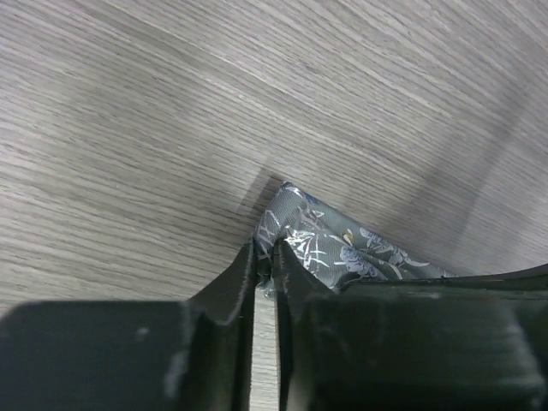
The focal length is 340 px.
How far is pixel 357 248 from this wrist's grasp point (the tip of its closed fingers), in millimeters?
50

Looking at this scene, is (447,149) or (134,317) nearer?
(134,317)

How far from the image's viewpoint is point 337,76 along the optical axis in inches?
5.96

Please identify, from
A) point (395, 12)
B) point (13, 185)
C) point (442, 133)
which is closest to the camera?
point (13, 185)

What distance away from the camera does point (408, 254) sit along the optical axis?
185 millimetres

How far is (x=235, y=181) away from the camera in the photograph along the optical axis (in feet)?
0.478

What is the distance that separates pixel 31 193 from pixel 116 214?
0.030 meters

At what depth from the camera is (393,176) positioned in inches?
6.79

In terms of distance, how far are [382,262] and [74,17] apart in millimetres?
168

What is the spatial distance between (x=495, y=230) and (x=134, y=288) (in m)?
0.206

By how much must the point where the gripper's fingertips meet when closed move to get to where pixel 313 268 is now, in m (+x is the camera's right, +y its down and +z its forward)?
(0.022, 0.010, 0.008)

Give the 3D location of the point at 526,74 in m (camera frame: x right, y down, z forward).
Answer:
(0.142, -0.075, 0.188)

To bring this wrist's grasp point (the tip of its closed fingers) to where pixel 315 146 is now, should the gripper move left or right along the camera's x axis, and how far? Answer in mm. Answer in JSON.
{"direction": "right", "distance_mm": 22}

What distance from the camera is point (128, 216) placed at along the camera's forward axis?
0.440ft

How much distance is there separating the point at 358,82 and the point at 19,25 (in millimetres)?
132

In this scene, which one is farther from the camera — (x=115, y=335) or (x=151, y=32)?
(x=151, y=32)

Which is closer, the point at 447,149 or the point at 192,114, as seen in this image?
the point at 192,114

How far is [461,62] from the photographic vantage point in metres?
0.172

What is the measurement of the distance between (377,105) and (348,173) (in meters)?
0.035

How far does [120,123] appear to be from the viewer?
12.7cm

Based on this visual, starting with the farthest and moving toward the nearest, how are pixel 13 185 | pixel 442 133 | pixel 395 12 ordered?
pixel 442 133 → pixel 395 12 → pixel 13 185

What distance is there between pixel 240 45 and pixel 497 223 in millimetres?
182

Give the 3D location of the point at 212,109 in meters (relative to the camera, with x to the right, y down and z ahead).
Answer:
(-0.025, -0.040, 0.137)

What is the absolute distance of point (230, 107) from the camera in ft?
0.456

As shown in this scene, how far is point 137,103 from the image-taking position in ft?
0.417

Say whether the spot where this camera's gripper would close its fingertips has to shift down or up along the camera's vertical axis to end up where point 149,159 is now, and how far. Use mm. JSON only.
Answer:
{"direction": "up", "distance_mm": 37}

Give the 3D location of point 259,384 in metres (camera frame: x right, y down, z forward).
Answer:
(-0.008, 0.091, 0.171)
